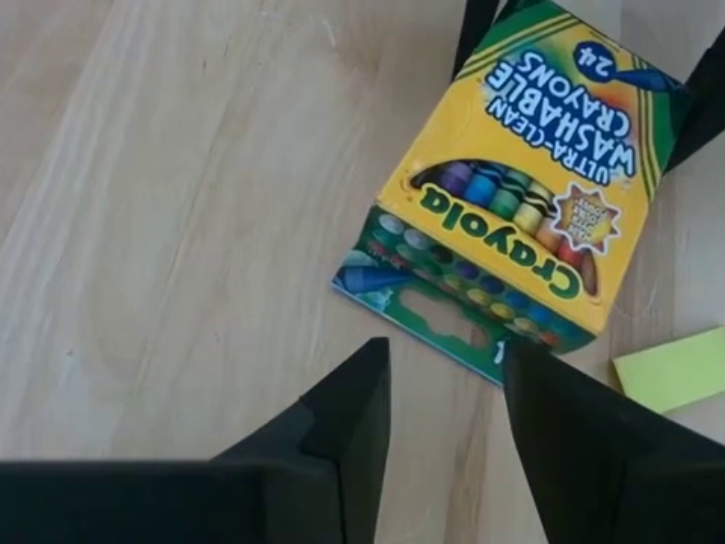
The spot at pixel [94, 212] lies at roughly 15.2 centimeters from the camera.
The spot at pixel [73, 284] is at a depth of 14.5 centimeters.
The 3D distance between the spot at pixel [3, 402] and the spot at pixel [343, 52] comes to 14.9 centimeters.
